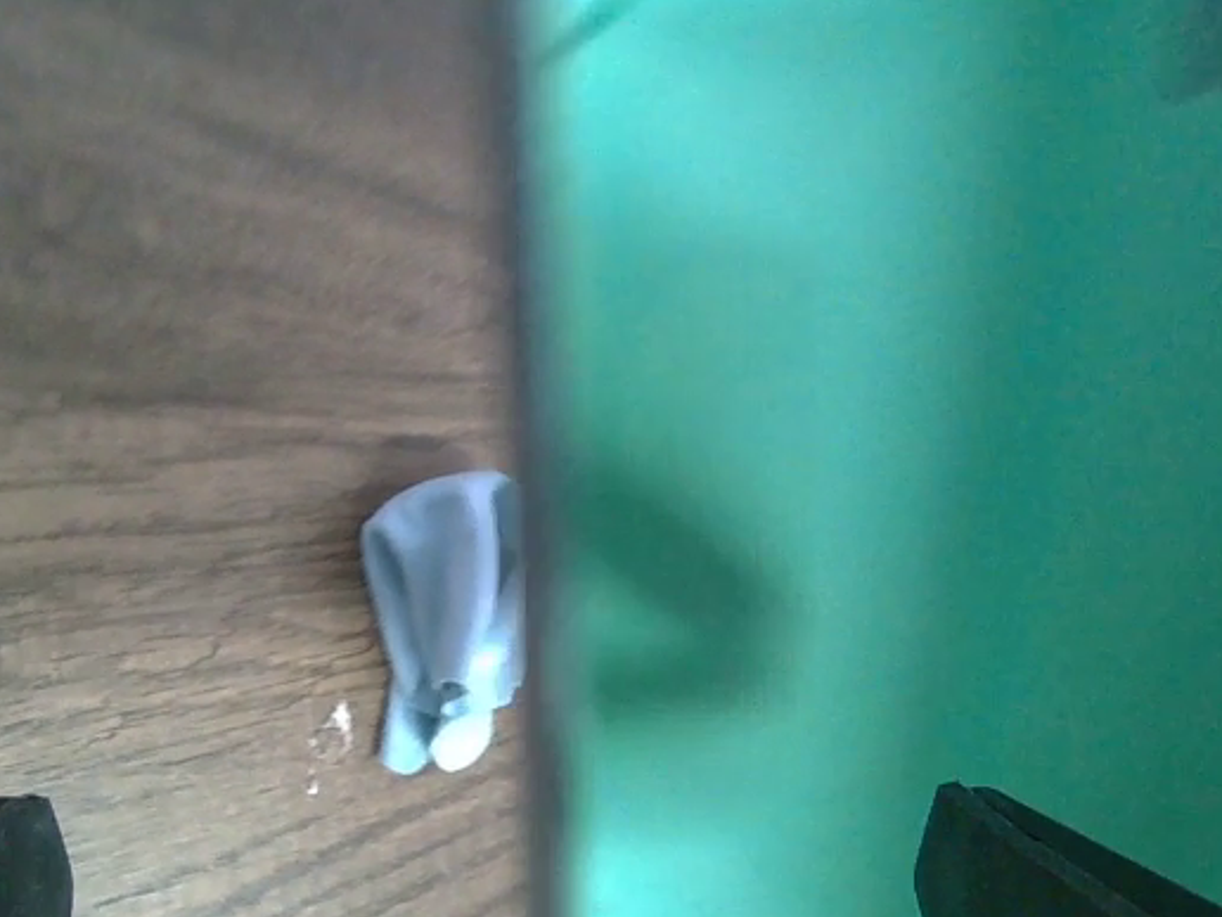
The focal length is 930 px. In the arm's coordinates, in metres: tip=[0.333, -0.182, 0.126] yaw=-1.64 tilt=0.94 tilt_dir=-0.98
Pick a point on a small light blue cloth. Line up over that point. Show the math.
Small light blue cloth: pixel (444, 541)
Going straight down, the gripper lands at: (29, 727)
Offset right in the picture ≈ 0.093 m
Offset up in the picture ≈ 0.038 m
Picture right, in the arm's axes = (cos(yaw), sin(yaw)) = (cos(-1.64), sin(-1.64)) = (-0.069, -0.998)
Picture up, in the arm's axes = (-sin(yaw), cos(yaw)) = (0.998, -0.069)
Move = offset right × picture right + offset up × picture up = 0.093 × (-0.069, -0.998) + 0.038 × (0.998, -0.069) = (0.032, -0.095) m
Goal = tip + move = (0.333, -0.182) + (0.032, -0.095) = (0.365, -0.277) m
Distance to move = √(0.032² + (-0.095)²) = 0.100 m
Lined up already (within 0.02 m)? 0.100 ≥ 0.02, so no
